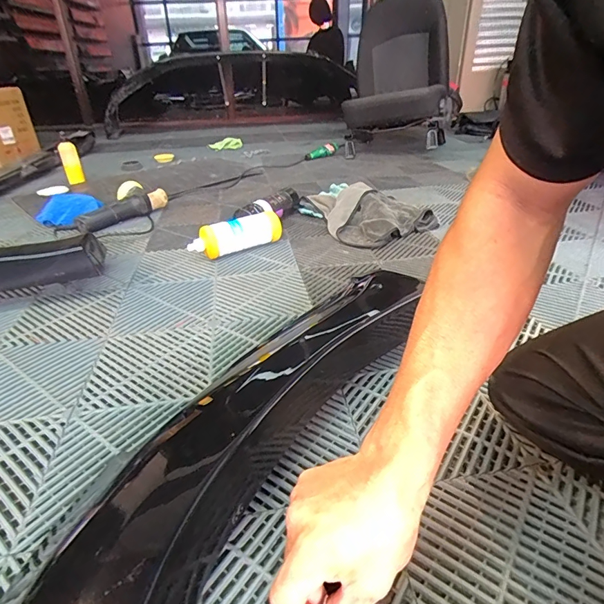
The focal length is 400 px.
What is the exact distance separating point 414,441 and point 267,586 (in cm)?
23.3

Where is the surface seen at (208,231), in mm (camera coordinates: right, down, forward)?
(-233, -174, 994)

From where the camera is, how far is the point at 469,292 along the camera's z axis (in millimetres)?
299

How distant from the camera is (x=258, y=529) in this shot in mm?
434

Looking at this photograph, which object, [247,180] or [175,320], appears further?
[247,180]

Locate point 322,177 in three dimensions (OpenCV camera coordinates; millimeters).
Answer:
(84, -517, 1657)

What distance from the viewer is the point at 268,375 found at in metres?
0.589

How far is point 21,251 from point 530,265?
0.886 m

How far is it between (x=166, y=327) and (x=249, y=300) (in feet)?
0.580

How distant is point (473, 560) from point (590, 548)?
0.122 m

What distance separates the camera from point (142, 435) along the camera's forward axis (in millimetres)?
548

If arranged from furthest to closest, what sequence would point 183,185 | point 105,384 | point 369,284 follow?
point 183,185 → point 369,284 → point 105,384

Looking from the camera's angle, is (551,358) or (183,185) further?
(183,185)

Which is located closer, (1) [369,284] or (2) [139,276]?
(1) [369,284]

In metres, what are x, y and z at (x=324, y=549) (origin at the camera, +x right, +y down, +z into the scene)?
(0.014, 0.156, 0.252)

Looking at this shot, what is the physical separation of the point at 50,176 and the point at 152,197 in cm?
86.2

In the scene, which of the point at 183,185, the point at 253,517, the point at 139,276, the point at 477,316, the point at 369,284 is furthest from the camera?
the point at 183,185

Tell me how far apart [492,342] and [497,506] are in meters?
0.259

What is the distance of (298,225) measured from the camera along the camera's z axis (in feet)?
3.925

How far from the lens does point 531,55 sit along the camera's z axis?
25.1cm

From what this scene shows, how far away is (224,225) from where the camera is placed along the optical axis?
1.010 meters

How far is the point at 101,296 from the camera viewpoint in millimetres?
873

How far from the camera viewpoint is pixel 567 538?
1.365 feet
